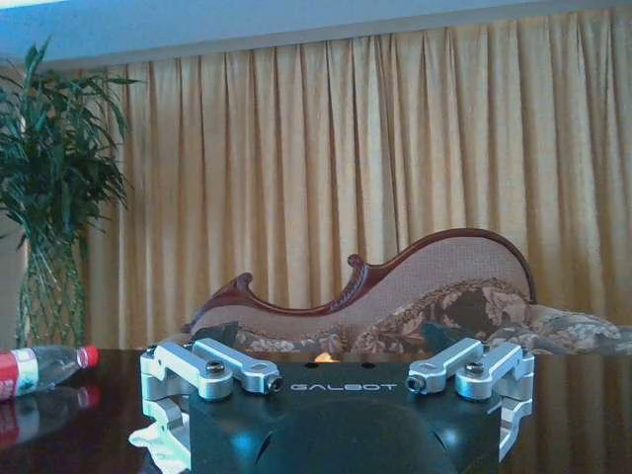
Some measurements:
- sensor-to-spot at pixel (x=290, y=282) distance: 8.2 ft
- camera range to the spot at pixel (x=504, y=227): 7.6 ft
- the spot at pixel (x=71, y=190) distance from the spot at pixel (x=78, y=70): 4.3 ft
